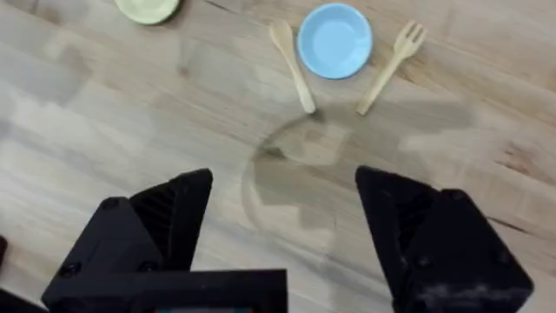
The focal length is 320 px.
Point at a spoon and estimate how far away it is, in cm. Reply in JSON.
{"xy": [292, 64], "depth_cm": 35.9}
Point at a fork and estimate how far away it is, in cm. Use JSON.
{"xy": [404, 47], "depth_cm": 34.1}
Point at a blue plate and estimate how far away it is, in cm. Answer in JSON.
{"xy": [334, 39], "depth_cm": 34.7}
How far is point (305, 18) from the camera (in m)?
0.343
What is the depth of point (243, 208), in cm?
38.3
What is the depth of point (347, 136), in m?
0.362
